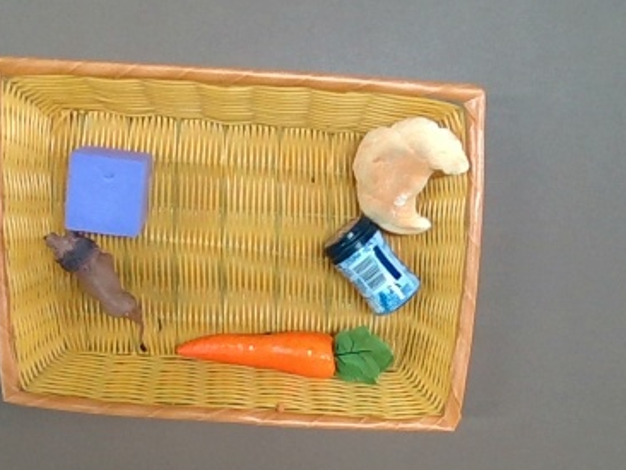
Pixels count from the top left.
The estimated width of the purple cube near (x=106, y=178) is 6.3cm.
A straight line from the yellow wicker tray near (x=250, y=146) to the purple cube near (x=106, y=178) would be 12.8cm long.
